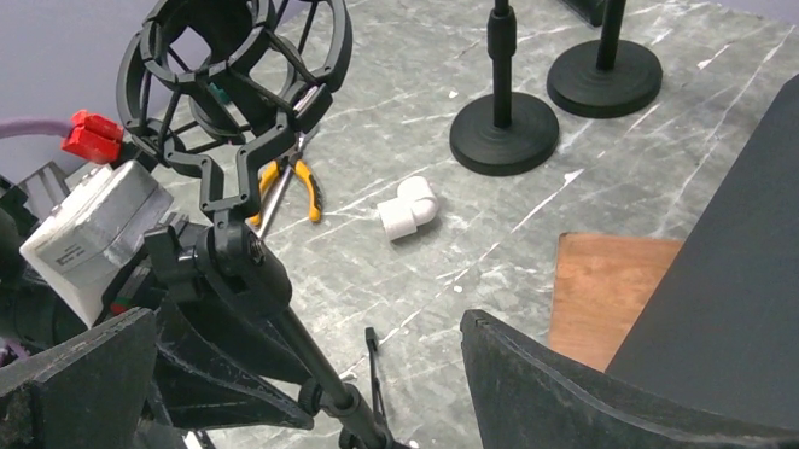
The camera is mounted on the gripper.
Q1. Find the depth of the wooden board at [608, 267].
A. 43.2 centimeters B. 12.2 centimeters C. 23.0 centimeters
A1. A.

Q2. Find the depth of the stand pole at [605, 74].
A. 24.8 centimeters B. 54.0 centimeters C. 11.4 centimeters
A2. B.

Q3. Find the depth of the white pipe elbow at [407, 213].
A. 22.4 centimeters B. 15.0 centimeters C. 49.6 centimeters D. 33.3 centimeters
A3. C.

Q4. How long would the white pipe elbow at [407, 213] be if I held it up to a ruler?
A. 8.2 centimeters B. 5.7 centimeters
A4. B.

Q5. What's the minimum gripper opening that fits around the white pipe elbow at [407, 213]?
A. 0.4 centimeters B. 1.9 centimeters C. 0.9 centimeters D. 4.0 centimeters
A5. D.

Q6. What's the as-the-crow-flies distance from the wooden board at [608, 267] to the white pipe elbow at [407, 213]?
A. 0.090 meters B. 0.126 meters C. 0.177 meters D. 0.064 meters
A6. C.

